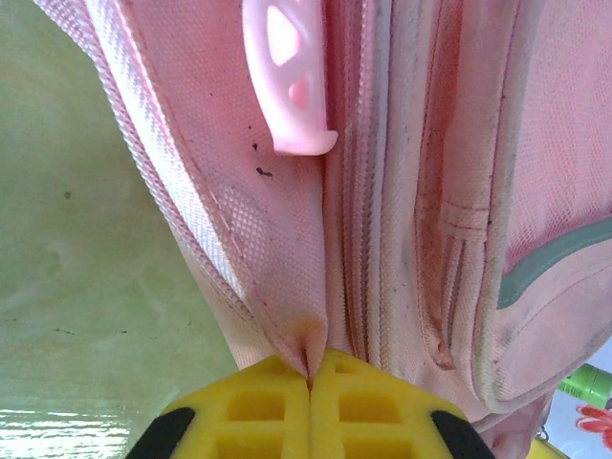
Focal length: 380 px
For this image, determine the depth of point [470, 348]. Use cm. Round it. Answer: It's roughly 12 cm from the lens.
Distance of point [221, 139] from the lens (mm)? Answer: 71 mm.
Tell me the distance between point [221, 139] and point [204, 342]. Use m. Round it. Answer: That's roughly 0.10 m.
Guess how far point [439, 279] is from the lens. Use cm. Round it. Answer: Maybe 11 cm.
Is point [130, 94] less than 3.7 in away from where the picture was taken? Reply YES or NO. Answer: YES
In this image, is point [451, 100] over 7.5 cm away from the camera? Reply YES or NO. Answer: YES
